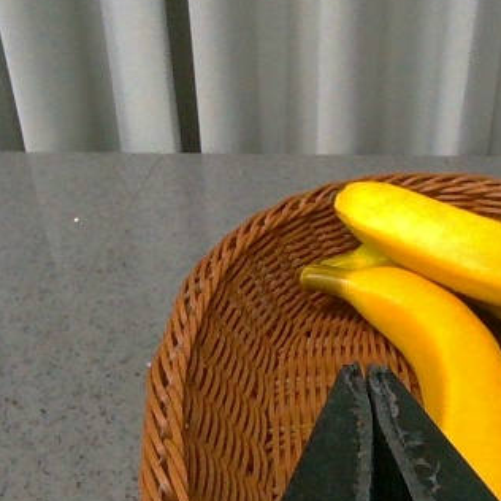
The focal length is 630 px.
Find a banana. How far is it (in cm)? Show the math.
Location: (457, 357)
Endpoints: (419, 386), (485, 327)
Span in the image = √((485 − 419)² + (386 − 327)²) = 89 px
Actual span ≈ 4.2 cm
Distance from the camera = focal length × actual span ÷ span in the image = 630 × 4.2 ÷ 89 = 29.7 cm
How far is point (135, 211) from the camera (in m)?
0.506
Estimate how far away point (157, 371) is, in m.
0.248
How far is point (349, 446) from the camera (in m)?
0.076
